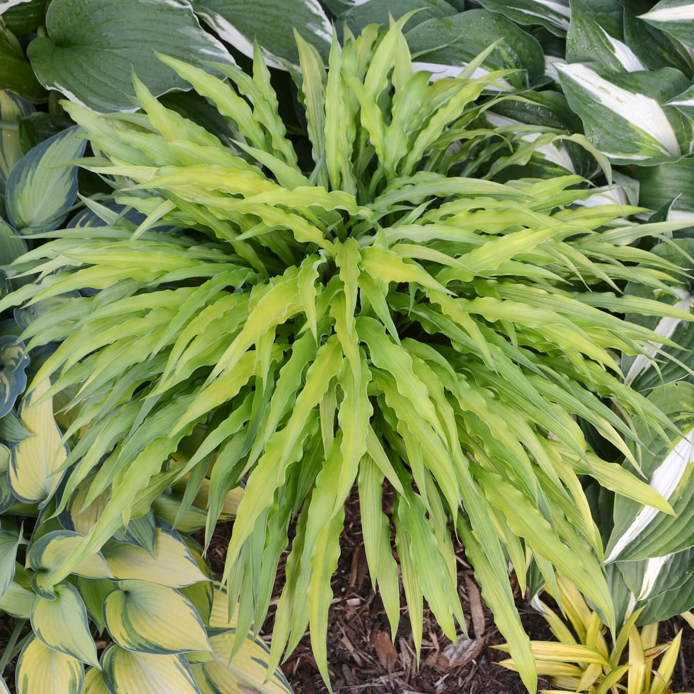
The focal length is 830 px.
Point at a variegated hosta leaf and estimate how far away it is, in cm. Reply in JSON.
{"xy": [37, 451], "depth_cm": 76.3}
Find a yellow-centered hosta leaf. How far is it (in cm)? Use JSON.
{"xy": [153, 619], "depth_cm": 76.2}
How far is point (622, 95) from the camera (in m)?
0.822
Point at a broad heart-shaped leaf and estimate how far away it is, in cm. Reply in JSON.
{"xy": [472, 43], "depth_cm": 84.6}
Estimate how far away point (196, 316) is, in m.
0.660
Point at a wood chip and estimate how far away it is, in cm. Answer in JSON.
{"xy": [475, 607], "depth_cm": 90.1}
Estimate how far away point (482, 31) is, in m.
0.849
